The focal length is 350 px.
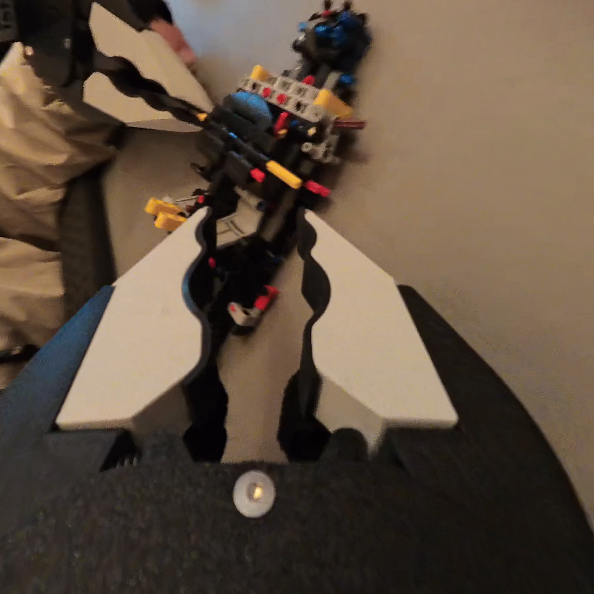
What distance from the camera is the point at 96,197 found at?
1.248ft

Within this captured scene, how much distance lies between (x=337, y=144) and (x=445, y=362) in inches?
5.94

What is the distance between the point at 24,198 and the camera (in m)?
0.387

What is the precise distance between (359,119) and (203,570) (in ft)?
0.638

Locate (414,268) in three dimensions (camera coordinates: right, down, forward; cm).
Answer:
(5.2, -1.6, 16.7)

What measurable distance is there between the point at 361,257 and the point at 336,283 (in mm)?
15

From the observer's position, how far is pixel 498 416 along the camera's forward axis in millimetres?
71

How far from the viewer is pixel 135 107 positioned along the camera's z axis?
21.4 cm

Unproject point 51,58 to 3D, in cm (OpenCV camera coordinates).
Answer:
(-17.6, -17.2, 21.4)

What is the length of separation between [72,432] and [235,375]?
0.580 feet

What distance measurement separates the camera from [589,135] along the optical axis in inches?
5.12

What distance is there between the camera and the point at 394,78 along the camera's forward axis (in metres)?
0.173

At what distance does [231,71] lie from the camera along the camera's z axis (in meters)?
0.250

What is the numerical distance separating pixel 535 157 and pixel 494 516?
0.438ft

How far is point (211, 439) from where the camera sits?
239mm

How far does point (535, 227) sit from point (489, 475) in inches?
4.39

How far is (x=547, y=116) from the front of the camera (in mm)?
137

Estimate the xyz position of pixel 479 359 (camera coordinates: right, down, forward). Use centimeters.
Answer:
(3.7, 1.2, 8.0)
